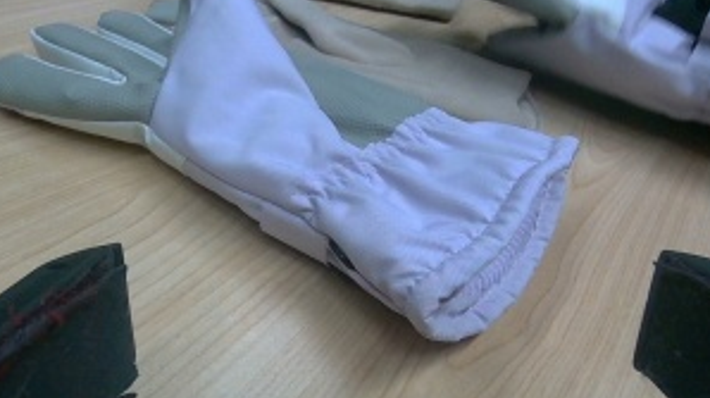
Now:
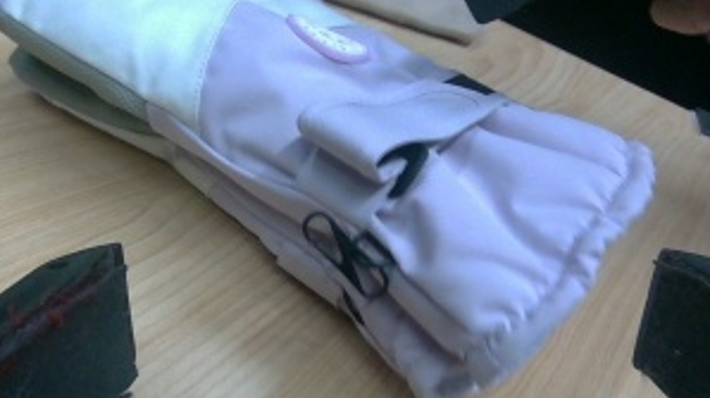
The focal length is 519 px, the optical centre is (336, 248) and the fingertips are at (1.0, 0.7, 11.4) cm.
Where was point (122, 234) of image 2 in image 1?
[109, 224]
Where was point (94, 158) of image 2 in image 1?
[75, 157]
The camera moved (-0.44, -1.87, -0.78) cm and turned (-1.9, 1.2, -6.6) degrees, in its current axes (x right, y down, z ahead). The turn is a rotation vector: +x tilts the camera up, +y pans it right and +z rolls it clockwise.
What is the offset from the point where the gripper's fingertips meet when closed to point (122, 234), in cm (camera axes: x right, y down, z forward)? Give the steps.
Match in image 1: (109, 224)
Lens distortion: small
Corrected for the turn = (109, 224) rotated by (1.9, -1.2, 6.6) degrees = (101, 180)
Shift in y = 180 - 234 = -54 px
Pixels from centre = 180 - 248 = -68 px
Depth = (focal length * move down - pixels from centre * move ahead) / shift = (519 * (-1.87) - (-68) * (-0.78)) / (-54) = (-970.53 - 53.04) / (-54) = -1023.57 / (-54) = 19.0 cm
Right of the camera = (x - centre x) * depth / focal length = (122 - 336) * 19.0 / 519 = -7.8 cm
Down from the camera = (y - centre y) * depth / focal length = (234 - 248) * 19.0 / 519 = -0.5 cm
From the fingertips = (right, down, depth) - fingertips = (-7.8, -0.5, 19.0) - (1.0, 0.7, 11.4) = (-8.8, -1.2, 7.6) cm
Would the fingertips close on that exact spot? no
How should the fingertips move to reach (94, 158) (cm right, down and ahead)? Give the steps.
Match in image 1: (75, 157)
Lens distortion: small
Corrected for the turn = (75, 157) rotated by (1.9, -1.2, 6.6) degrees = (73, 107)
Shift in y = 107 - 158 = -51 px
Pixels from centre = 107 - 248 = -141 px
Depth = (focal length * move down - pixels from centre * move ahead) / shift = (519 * (-1.87) - (-141) * (-0.78)) / (-51) = (-970.53 - 109.98) / (-51) = -1080.51 / (-51) = 21.2 cm
Right of the camera = (x - centre x) * depth / focal length = (94 - 336) * 21.2 / 519 = -9.9 cm
Down from the camera = (y - centre y) * depth / focal length = (158 - 248) * 21.2 / 519 = -3.7 cm
From the fingertips = (right, down, depth) - fingertips = (-9.9, -3.7, 21.2) - (1.0, 0.7, 11.4) = (-10.9, -4.4, 9.8) cm
Would the fingertips close on that exact spot? no
